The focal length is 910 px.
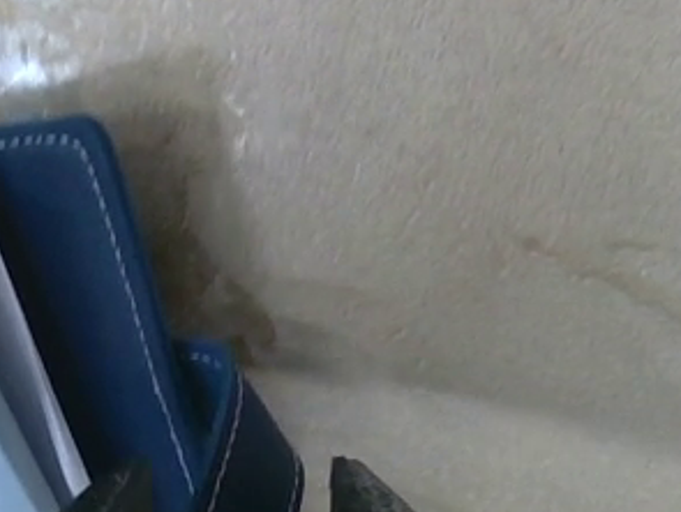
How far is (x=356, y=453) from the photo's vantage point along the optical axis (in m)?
0.176

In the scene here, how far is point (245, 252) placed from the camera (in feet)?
0.541

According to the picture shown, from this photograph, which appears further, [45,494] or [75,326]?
[45,494]

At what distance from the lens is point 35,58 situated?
0.160 m

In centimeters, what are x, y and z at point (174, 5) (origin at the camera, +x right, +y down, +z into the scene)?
(-2.7, -4.0, 15.1)

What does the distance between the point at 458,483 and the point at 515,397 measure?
2.2 cm

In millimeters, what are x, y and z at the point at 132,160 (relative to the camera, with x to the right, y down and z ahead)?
(-37, -17, 163)

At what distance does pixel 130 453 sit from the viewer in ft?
0.522

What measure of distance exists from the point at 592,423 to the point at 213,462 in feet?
0.222

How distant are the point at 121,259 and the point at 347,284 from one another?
41 millimetres

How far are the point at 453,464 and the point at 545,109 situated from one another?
68 mm

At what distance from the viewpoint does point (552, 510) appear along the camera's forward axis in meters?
0.170

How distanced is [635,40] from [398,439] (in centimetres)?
8.0

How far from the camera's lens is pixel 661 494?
0.164 m

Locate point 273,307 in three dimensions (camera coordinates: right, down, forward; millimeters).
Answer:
(-13, 10, 168)

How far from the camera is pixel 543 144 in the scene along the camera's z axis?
14.5 cm

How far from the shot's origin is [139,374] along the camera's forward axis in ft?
0.494

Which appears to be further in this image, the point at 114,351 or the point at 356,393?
the point at 356,393

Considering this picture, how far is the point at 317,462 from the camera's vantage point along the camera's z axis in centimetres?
18.0

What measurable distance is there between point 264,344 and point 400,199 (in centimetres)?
3.9
